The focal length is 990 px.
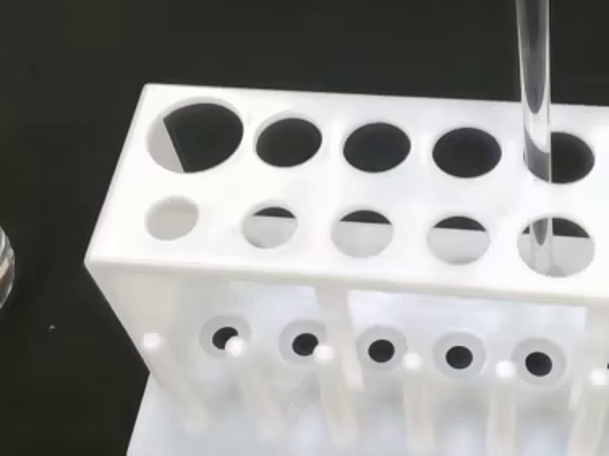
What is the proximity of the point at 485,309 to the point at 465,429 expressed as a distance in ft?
0.156

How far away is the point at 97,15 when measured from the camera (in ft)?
1.590

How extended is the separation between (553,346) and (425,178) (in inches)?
3.75

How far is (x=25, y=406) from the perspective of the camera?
0.377 m

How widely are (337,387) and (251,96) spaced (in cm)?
9.9

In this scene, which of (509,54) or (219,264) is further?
(509,54)

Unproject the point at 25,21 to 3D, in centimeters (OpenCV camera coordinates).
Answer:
(-13.4, -10.0, 48.8)

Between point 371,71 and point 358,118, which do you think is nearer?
point 358,118

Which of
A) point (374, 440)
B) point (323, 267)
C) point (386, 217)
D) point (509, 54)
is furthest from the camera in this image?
point (509, 54)

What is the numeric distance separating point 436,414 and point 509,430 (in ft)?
0.109

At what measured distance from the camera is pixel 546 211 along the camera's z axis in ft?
0.947

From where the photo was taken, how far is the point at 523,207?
0.291m

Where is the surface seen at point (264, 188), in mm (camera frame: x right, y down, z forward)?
(-12, -12, 307)

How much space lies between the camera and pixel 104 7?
48.7cm

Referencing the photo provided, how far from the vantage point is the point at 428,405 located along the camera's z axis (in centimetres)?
31.4

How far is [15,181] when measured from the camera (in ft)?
1.428

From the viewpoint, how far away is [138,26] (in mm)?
477
